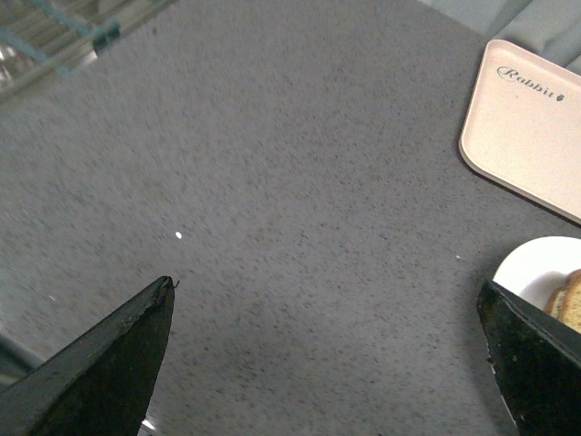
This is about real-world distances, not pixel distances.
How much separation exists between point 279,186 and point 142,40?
23.4cm

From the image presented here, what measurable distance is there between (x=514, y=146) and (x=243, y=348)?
390 millimetres

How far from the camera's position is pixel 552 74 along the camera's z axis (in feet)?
1.744

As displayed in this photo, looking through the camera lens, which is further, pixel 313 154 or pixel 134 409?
pixel 313 154

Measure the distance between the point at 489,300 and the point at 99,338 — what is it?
0.092 meters

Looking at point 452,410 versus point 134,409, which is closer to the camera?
point 134,409

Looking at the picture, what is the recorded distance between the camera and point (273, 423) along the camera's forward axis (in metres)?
0.244

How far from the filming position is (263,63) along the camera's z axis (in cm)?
41.9

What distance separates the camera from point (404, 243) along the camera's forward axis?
33.6cm

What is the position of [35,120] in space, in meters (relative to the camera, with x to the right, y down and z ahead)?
(-0.224, -0.085, 0.320)

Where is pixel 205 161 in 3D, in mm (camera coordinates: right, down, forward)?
(-78, -52, 337)

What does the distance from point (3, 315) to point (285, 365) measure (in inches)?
7.62

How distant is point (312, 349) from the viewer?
0.895 feet

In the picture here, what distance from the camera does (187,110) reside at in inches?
14.30

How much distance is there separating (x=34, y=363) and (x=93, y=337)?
0.710ft

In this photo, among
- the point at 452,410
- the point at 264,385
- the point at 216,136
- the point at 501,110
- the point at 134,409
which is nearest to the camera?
the point at 134,409

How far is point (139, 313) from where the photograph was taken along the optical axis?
0.081 m

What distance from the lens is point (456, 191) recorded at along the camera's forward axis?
38.2 centimetres

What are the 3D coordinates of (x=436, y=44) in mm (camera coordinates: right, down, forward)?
(204, -242, 513)

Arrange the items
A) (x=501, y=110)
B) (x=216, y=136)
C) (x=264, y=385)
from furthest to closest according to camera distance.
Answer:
1. (x=501, y=110)
2. (x=216, y=136)
3. (x=264, y=385)

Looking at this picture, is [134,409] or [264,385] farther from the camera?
[264,385]

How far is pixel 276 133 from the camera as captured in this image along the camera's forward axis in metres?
0.370

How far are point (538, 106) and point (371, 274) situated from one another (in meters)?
0.371
